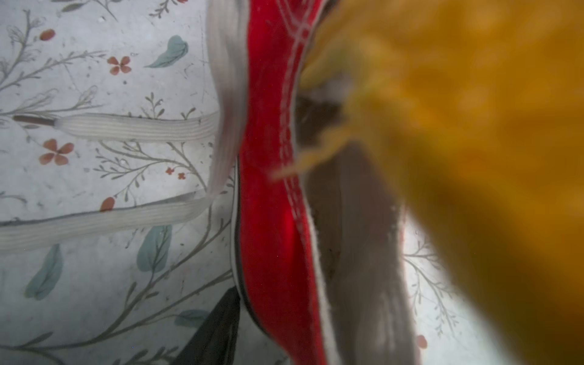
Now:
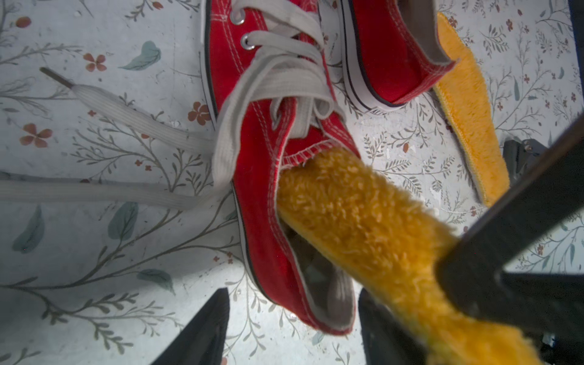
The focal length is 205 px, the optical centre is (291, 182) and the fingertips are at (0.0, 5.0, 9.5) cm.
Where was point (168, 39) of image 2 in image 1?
[195, 30]
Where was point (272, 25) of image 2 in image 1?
out of view
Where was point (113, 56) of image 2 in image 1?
[138, 56]
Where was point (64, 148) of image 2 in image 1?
[86, 163]
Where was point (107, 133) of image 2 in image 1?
[133, 140]
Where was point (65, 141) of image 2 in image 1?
[87, 154]
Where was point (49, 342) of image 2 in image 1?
out of view
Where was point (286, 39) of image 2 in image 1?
out of view
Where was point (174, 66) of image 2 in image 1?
[203, 57]
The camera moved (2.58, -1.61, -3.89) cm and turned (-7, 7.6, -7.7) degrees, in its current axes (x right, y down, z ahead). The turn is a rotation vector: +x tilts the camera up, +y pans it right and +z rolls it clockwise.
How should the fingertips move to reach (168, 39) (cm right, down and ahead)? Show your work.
In image 1: (195, 30)
Lens distortion: small
Corrected for the turn = (195, 30) rotated by (7, -7.6, 7.7) degrees = (174, -43)
Disparity in y = -43 - 39 = -82 px
Pixels from centre = -43 - 182 = -225 px
Depth = (focal length × move down - pixels from centre × move ahead) / disparity = (205 × (-1.61) - (-225) × (-3.89)) / (-82) = (-330.05 - 875.25) / (-82) = -1205.3 / (-82) = 14.7 cm
Right of the camera ≈ -8.9 cm
Down from the camera ≈ -9.7 cm
Offset = (right, down, depth) - fingertips = (-8.9, -9.7, 14.7) - (0.0, 5.0, 9.5) = (-8.9, -14.7, 5.2) cm
Between the fingers? no
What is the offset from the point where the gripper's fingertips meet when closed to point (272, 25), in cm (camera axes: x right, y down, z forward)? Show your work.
In image 1: out of view, so can't triangulate
Estimated depth ≈ 12.7 cm
Right of the camera ≈ -1.2 cm
Down from the camera ≈ -9.1 cm
Offset = (right, down, depth) - fingertips = (-1.2, -9.1, 12.7) - (0.0, 5.0, 9.5) = (-1.2, -14.1, 3.2) cm
Between the fingers? no
